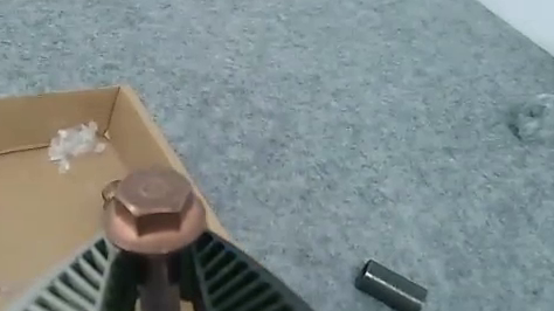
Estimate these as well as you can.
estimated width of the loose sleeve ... 2 cm
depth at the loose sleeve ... 29 cm
